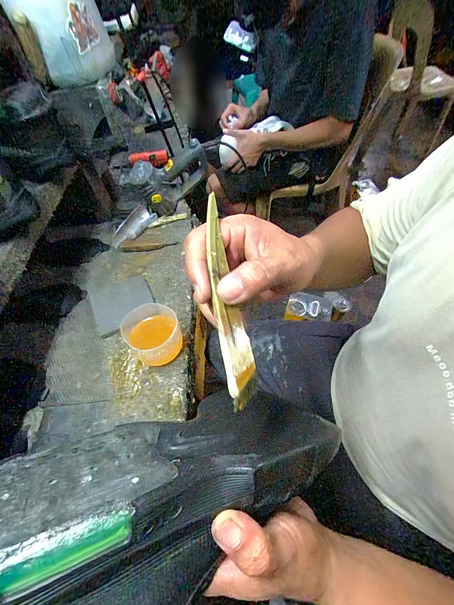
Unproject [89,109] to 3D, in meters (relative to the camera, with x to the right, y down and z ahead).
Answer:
(-0.305, -0.426, 0.566)

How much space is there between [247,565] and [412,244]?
0.294 metres

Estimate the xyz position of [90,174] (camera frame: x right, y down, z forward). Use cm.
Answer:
(-33.7, -31.7, 63.2)

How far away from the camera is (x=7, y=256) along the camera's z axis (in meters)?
0.430

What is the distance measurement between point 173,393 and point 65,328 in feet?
0.908

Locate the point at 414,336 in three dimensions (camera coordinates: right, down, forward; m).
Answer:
(0.180, 0.033, 0.246)

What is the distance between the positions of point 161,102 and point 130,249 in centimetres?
59.9

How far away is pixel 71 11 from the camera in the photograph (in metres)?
0.425

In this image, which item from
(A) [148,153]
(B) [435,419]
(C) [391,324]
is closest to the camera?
(B) [435,419]

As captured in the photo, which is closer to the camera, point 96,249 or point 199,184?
point 96,249

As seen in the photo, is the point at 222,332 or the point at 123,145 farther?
the point at 123,145

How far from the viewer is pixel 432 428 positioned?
218mm

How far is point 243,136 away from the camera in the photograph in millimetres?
836

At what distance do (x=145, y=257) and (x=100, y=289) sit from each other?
0.422 ft

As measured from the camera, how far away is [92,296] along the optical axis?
557 millimetres

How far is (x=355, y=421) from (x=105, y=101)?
76.4 cm

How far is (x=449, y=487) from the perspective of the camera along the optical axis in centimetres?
20.6

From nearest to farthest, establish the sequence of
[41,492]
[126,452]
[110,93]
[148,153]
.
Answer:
[41,492] < [126,452] < [110,93] < [148,153]

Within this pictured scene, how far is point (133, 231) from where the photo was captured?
66.2 centimetres

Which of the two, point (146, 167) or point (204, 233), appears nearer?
point (204, 233)

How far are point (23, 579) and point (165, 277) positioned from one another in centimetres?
50.5

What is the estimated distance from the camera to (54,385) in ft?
1.524

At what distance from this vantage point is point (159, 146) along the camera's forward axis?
2.697 ft
